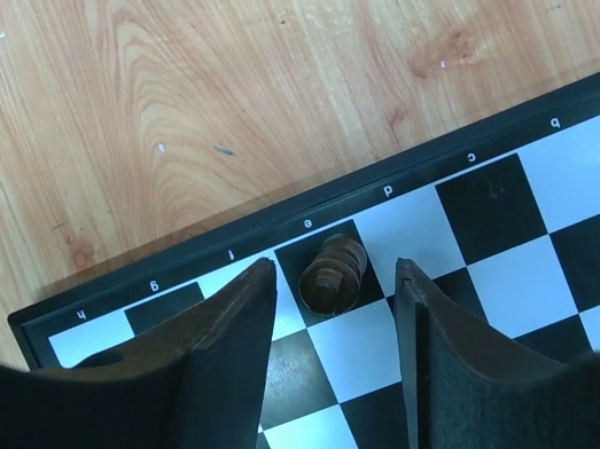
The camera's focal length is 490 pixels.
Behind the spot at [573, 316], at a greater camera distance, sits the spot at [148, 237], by 4.0 cm.
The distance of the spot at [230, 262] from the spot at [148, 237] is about 4.3 cm.
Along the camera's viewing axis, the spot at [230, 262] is 18.7 cm out.
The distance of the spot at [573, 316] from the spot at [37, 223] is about 21.5 cm.
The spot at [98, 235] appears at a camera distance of 21.2 cm.
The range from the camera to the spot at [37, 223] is 21.6 cm.
